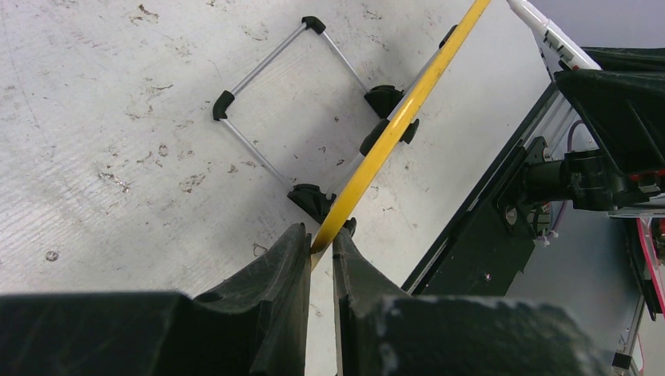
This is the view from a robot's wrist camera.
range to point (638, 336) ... 79.3 cm
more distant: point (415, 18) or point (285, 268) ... Point (415, 18)
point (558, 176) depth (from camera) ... 49.6 cm
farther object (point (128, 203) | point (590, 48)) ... Point (128, 203)
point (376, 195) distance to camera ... 38.1 cm
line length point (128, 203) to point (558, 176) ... 53.6 cm
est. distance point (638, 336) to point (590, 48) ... 91.2 cm
